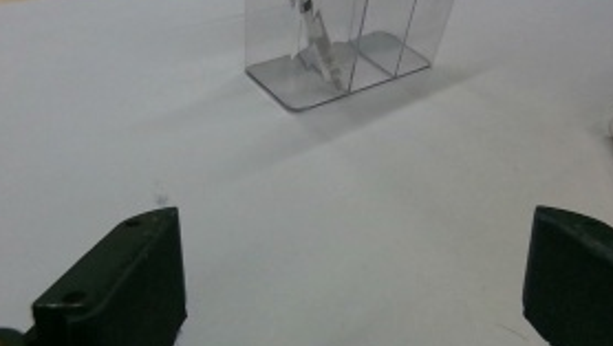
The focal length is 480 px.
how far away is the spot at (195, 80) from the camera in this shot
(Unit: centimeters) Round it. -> About 31 centimeters from the camera.
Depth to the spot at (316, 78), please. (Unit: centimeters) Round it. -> 28 centimeters.
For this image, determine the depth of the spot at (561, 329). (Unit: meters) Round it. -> That's 0.09 meters.
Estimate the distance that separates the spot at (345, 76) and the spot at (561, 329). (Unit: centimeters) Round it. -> Somewhere around 23 centimeters.
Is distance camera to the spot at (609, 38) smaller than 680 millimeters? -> Yes.
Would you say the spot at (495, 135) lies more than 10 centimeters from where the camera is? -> Yes.
